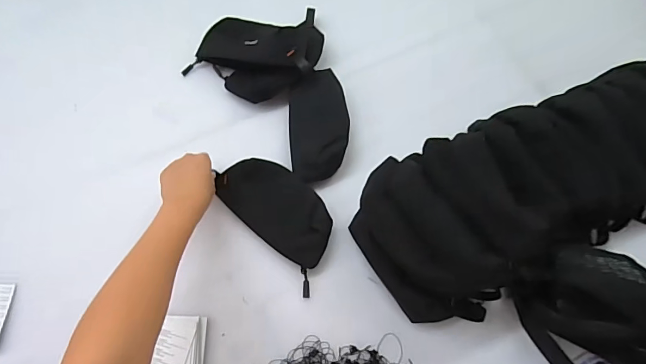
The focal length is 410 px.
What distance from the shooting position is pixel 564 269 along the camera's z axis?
575 millimetres

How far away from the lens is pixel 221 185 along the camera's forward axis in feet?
1.97

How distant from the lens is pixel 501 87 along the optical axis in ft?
2.65

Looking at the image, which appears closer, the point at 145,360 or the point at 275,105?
the point at 145,360

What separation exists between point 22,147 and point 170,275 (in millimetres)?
376

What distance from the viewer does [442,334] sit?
57.7 cm

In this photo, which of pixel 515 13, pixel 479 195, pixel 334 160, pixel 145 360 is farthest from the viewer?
pixel 515 13

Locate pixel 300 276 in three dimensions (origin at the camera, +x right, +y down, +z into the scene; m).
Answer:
(-0.036, 0.135, 0.581)

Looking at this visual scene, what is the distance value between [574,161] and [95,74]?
0.75 metres

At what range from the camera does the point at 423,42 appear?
884 mm

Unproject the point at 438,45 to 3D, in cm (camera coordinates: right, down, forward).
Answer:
(23.4, -28.5, 87.6)

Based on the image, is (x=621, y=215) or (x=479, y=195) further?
(x=621, y=215)

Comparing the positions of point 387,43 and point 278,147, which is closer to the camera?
point 278,147

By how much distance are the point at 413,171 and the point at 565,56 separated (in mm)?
483

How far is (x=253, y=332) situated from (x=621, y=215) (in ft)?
1.81

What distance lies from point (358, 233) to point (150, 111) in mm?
403

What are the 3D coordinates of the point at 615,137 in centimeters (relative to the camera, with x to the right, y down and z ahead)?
(38.3, -6.0, 58.9)

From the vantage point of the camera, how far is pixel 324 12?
0.88 m

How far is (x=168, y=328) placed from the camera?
517 millimetres

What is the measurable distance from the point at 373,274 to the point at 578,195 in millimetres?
290

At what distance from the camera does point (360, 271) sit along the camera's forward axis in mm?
594

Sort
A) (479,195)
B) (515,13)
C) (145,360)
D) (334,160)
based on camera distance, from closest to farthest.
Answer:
1. (145,360)
2. (479,195)
3. (334,160)
4. (515,13)

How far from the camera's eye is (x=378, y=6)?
0.89 metres
